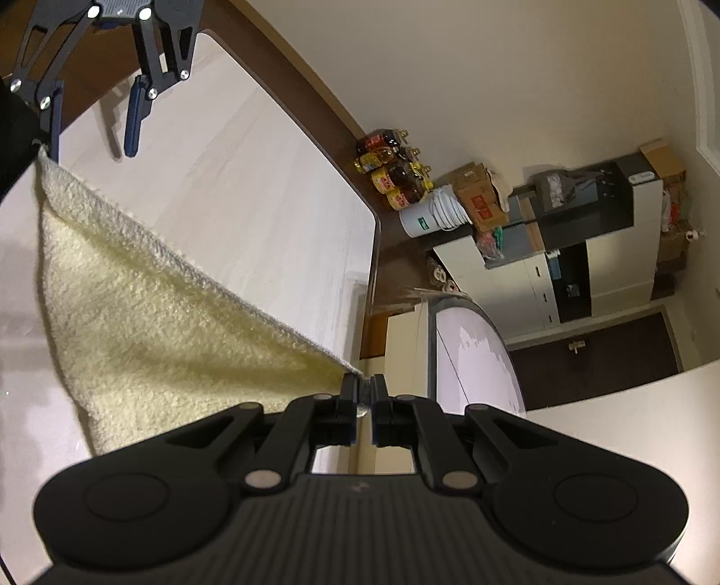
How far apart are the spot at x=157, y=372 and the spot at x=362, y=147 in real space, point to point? 2.13 m
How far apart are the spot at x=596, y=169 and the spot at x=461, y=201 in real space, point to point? 1.14 m
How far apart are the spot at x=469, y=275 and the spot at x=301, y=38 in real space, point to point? 2.15 m
